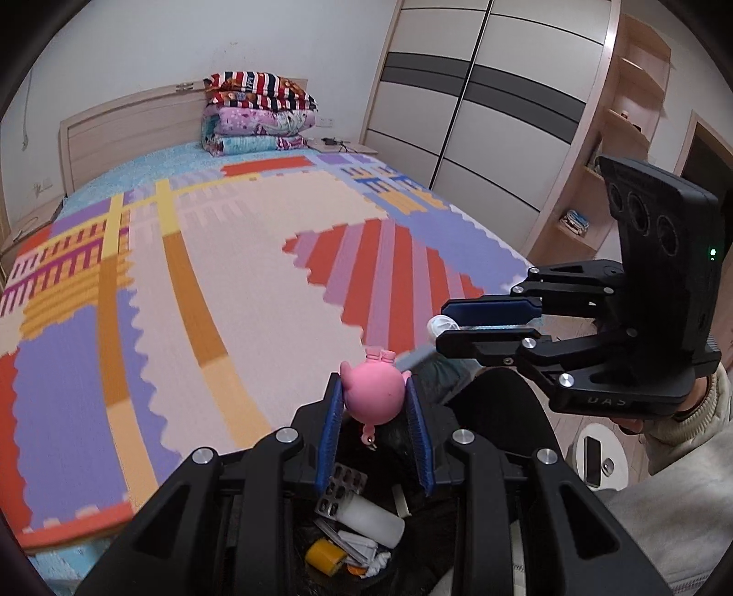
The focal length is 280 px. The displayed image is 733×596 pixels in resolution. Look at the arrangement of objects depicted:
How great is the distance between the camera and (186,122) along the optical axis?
1186mm

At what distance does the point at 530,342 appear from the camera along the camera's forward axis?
0.12 metres

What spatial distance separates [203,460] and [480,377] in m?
0.51

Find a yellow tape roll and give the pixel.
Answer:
[326,555]

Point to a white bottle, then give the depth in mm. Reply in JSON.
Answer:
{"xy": [371, 521], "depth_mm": 329}

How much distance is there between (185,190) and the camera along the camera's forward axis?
1.091 feet

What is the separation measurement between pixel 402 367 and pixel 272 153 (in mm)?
1586

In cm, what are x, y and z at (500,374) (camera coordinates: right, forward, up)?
(23.2, 47.3, -11.2)

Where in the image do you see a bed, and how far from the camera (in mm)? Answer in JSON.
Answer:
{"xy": [257, 274], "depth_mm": 251}

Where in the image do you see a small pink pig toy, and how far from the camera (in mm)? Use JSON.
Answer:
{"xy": [374, 396], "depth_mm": 112}

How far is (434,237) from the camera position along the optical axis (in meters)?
0.38

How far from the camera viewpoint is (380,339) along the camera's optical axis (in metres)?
0.23

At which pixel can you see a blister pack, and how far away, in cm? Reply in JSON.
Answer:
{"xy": [341, 488], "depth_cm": 36.4}

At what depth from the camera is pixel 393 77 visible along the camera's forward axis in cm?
168.2

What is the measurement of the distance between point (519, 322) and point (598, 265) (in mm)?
78

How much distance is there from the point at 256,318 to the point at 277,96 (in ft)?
5.34

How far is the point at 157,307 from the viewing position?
194mm

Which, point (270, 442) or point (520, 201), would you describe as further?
point (520, 201)

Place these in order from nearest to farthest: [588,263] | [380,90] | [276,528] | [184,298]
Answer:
[276,528] → [588,263] → [184,298] → [380,90]

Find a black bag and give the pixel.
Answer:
[418, 556]

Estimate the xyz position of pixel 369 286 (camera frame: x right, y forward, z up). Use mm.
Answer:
(-5, 278, 27)

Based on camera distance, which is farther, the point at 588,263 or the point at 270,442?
the point at 588,263

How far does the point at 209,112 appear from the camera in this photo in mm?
1111
